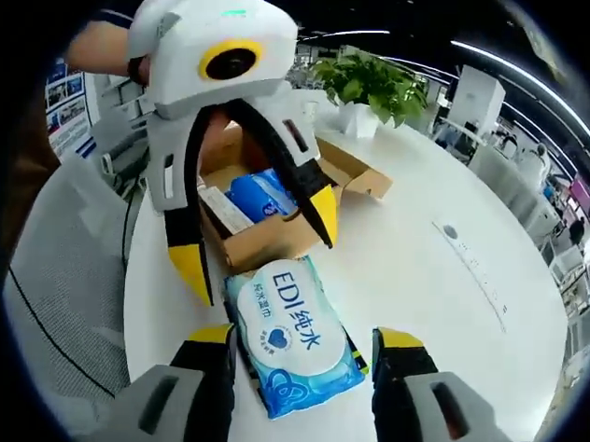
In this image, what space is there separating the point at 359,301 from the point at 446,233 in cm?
25.9

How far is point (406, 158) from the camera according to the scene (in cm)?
53.7

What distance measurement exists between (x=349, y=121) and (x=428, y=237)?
0.453m

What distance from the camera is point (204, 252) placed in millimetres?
112

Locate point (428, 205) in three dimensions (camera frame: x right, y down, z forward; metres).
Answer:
(0.301, -0.041, 0.371)

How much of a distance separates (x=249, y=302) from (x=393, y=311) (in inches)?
7.02

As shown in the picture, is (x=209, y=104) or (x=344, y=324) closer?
(x=209, y=104)

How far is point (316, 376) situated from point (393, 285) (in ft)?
0.569

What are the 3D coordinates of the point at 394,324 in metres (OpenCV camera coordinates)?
(0.122, 0.126, 0.194)

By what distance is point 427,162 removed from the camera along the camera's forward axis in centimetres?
55.1

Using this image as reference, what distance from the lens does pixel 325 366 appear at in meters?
0.114

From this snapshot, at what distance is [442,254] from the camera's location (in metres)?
0.276

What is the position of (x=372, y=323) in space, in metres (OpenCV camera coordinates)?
(0.091, 0.120, 0.198)

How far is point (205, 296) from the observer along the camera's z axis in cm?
11.2

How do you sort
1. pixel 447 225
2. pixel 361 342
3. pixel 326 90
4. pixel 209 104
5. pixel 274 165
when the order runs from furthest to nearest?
pixel 326 90 → pixel 447 225 → pixel 361 342 → pixel 274 165 → pixel 209 104

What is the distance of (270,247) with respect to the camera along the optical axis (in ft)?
0.697

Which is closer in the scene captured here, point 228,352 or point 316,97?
point 228,352

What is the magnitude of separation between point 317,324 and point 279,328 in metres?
0.031

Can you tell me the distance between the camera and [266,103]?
11.2 centimetres

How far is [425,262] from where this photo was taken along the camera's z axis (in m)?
0.263

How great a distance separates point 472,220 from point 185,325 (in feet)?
2.063

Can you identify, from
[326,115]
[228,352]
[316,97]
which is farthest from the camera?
[316,97]

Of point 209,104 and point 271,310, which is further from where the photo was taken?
point 271,310
